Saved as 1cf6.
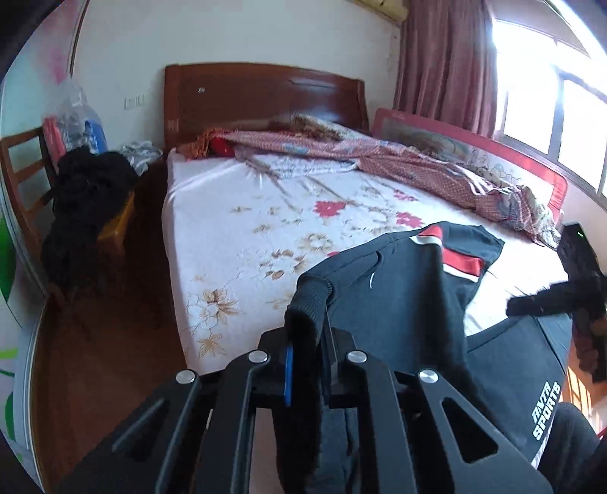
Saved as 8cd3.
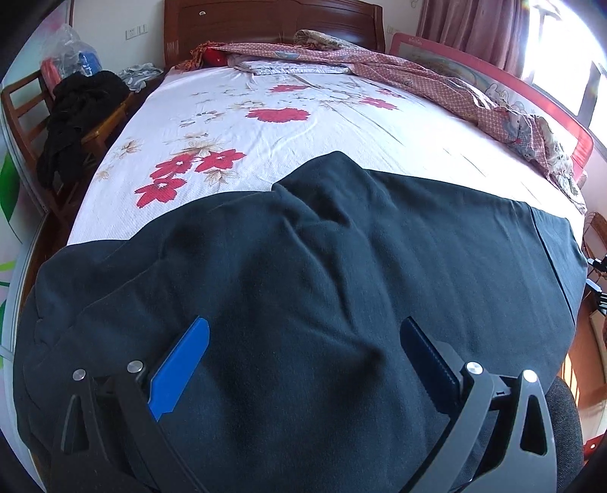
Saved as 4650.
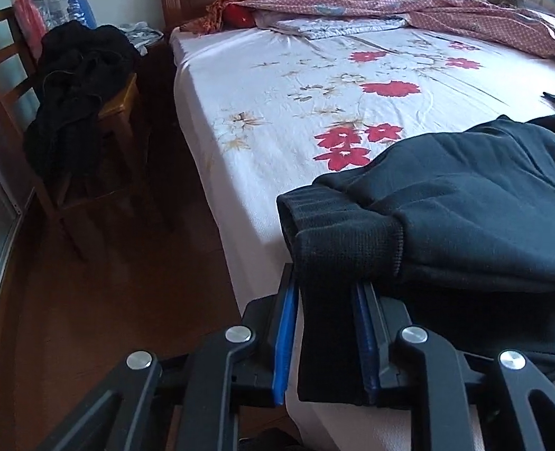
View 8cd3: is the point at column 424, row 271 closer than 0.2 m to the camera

Yes.

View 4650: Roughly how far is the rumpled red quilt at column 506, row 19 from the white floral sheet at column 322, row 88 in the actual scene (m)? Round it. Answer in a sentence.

The distance from the rumpled red quilt at column 506, row 19 to the white floral sheet at column 322, row 88 is 0.88 m.

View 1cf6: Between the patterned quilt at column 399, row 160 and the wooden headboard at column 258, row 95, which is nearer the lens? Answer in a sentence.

The wooden headboard at column 258, row 95 and the patterned quilt at column 399, row 160 differ in depth, and the closer of them is the patterned quilt.

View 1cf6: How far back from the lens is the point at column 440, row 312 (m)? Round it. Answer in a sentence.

The distance from the camera to the point at column 440, row 312 is 0.26 m.

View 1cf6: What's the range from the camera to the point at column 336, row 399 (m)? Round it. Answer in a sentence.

The point at column 336, row 399 lies at roughly 0.07 m from the camera.

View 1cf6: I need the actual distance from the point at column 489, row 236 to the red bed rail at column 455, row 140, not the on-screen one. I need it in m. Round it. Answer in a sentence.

The red bed rail at column 455, row 140 lies at a distance from the point at column 489, row 236 of about 1.20 m.

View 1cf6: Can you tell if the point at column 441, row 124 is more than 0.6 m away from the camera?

Yes.

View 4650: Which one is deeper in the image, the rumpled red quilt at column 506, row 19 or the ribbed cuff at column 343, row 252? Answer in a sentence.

As for the ribbed cuff at column 343, row 252 and the rumpled red quilt at column 506, row 19, the farther away is the rumpled red quilt.

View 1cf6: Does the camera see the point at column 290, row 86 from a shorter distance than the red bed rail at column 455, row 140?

No.

